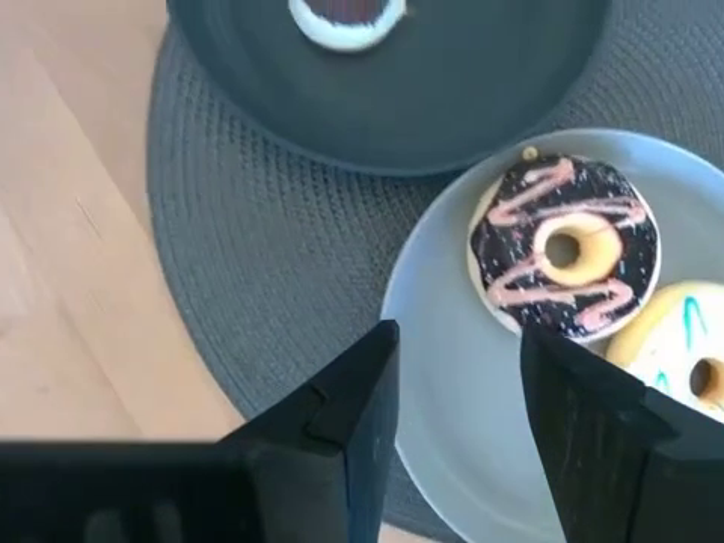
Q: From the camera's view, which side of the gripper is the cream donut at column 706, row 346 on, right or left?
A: right
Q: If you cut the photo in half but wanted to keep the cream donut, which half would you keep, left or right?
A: right
